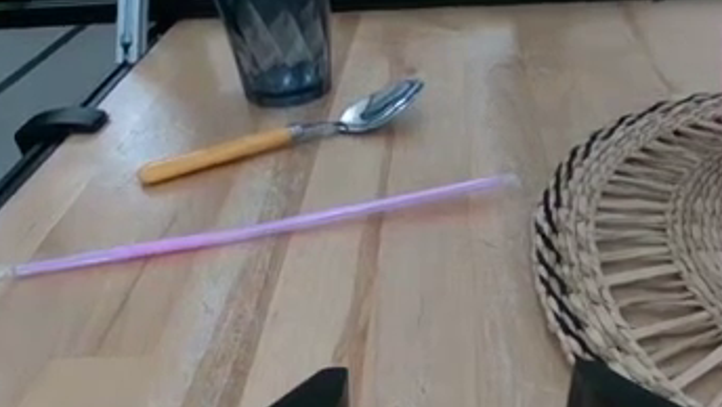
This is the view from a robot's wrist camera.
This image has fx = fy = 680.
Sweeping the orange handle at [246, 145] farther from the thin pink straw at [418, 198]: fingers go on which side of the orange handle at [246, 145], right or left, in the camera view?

Right.

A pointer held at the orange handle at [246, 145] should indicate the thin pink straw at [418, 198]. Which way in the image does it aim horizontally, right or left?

Right.

